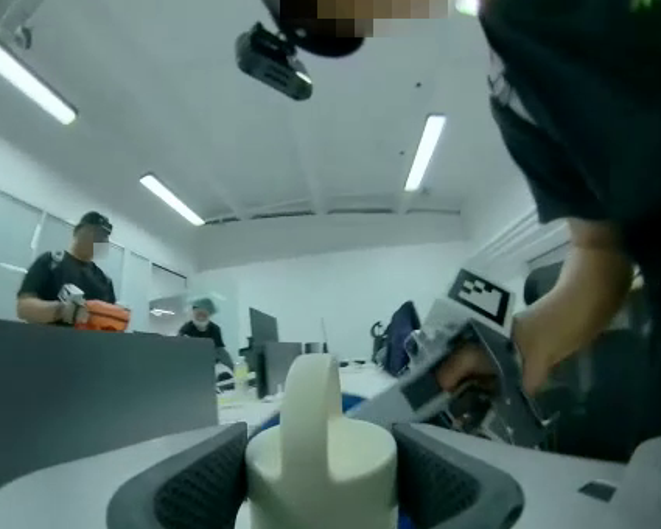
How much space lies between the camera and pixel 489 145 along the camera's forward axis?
303.6 cm

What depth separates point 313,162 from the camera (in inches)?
126.86

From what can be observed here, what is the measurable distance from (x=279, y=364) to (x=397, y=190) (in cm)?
390.4

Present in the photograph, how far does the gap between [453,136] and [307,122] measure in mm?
1918

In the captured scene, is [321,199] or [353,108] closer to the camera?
[353,108]

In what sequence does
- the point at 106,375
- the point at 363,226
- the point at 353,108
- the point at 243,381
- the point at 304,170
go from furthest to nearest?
the point at 363,226 → the point at 304,170 → the point at 353,108 → the point at 243,381 → the point at 106,375

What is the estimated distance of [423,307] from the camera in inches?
137.51

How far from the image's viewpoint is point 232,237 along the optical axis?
3934 millimetres

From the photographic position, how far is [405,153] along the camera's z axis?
10.774 ft

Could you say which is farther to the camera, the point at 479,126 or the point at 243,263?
the point at 243,263

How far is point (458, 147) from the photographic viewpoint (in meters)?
3.121

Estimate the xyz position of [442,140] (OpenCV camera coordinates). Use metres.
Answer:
(1.519, -1.741, 3.031)

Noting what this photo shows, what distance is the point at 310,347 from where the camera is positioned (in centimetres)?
194.6

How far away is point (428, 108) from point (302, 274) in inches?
110.69

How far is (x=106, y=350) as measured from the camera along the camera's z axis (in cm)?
22.3

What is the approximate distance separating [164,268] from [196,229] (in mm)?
1225

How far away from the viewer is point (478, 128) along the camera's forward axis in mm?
2764

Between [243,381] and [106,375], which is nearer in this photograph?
[106,375]

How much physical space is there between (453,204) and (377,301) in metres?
2.285

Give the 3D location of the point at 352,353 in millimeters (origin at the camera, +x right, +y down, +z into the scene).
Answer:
(337, 1315, 3293)

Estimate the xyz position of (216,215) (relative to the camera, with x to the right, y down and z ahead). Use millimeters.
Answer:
(-2053, -958, 4096)

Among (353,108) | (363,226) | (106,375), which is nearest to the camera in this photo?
(106,375)

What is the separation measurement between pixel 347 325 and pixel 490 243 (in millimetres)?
2491
